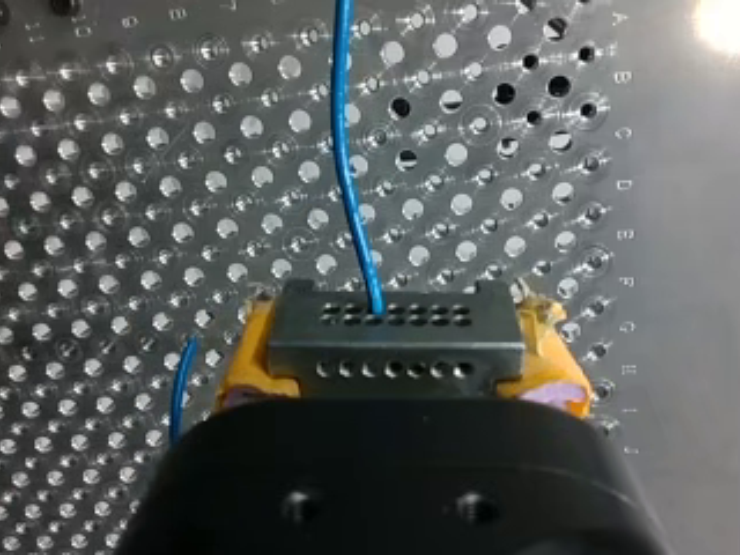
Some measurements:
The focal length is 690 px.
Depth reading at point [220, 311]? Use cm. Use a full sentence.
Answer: The z-distance from the camera to point [220, 311] is 31.5 cm.
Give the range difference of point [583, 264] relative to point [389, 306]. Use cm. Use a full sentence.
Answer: Relative to point [389, 306], point [583, 264] is further back by 18.1 cm.
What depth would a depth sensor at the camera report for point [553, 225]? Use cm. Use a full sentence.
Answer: The camera sees point [553, 225] at a depth of 30.0 cm.
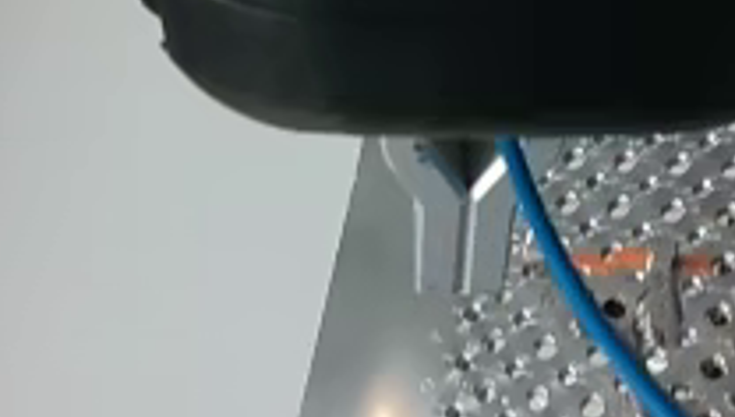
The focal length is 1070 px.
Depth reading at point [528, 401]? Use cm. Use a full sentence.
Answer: The z-distance from the camera to point [528, 401] is 39.7 cm.
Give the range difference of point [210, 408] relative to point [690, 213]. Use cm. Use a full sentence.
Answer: Relative to point [690, 213], point [210, 408] is further back by 83.1 cm.
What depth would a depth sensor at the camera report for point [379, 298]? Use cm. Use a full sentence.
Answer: The camera sees point [379, 298] at a depth of 43.1 cm.
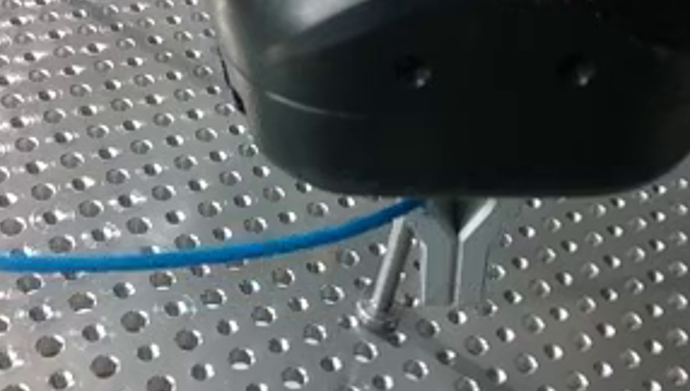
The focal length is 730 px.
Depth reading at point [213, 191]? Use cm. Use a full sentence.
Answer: The z-distance from the camera to point [213, 191] is 31.0 cm.
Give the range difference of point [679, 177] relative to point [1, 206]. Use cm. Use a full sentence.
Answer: Relative to point [1, 206], point [679, 177] is further back by 7.1 cm.
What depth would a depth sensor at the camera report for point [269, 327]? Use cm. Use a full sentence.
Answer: The camera sees point [269, 327] at a depth of 26.8 cm.
